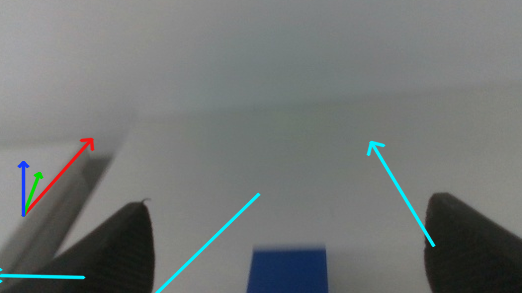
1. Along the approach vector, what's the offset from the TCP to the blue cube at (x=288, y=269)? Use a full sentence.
The forward distance from the fingertips along the gripper's axis to the blue cube at (x=288, y=269) is 14 cm.
